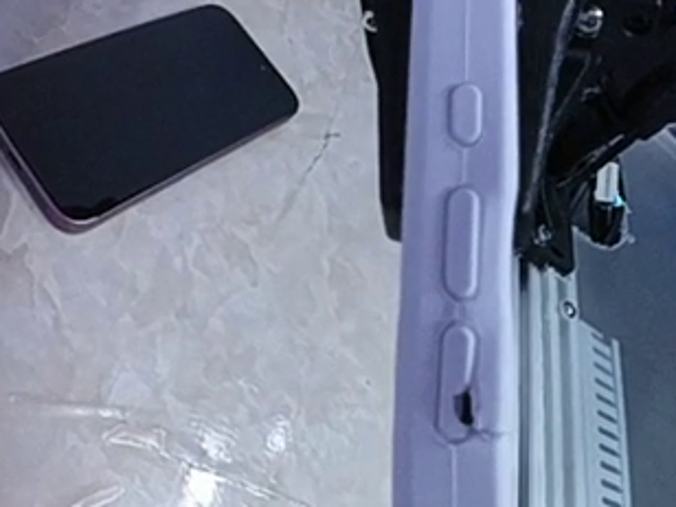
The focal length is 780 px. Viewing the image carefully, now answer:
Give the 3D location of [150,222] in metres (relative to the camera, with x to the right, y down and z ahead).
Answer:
(-0.073, -0.012, 0.296)

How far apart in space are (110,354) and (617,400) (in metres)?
0.302

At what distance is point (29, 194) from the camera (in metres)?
0.267

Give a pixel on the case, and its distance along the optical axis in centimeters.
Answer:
(457, 336), 7.3 centimeters

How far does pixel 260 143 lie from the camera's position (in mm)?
354

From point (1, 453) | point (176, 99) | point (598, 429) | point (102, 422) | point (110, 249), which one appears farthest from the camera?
point (598, 429)

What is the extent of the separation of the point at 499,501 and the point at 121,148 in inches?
10.01

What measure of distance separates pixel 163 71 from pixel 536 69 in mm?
235

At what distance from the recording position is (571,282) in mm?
460

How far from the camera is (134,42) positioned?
32.3 cm

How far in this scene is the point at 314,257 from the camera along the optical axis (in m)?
0.343

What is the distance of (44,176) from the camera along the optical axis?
267mm

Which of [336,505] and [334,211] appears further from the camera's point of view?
[334,211]

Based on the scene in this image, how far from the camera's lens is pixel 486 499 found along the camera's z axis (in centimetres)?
6.9

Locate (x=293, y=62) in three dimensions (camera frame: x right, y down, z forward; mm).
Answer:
(-25, -100, 399)

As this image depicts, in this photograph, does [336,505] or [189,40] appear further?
[189,40]

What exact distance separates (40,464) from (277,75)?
0.711 ft

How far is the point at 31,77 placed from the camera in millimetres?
281
